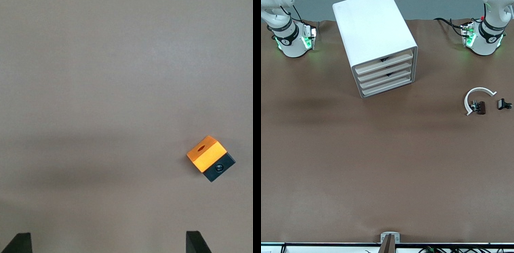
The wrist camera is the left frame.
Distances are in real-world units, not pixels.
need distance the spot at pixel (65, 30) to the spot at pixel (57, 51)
2.0 in
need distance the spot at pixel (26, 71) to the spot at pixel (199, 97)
16.1 in
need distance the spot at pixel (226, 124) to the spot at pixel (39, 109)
17.7 in
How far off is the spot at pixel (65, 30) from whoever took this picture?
23.9 in
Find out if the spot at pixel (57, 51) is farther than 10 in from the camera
Yes
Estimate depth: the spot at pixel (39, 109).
25.0 in
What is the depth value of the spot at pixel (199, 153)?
22.9 in
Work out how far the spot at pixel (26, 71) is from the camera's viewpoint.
24.6 in
